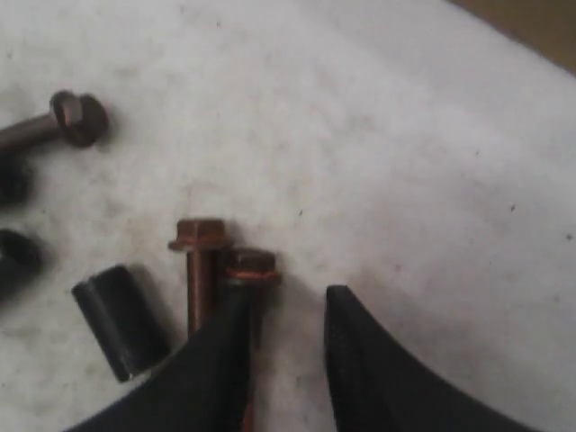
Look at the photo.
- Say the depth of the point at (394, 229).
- 15 cm.
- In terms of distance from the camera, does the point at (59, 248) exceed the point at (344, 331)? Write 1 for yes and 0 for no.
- 1
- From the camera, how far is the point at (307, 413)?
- 14 cm.
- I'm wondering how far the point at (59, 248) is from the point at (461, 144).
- 14 cm.
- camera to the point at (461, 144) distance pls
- 15 cm.
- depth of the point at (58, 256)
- 16 cm.
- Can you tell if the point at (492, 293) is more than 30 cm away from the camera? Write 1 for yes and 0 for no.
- 0
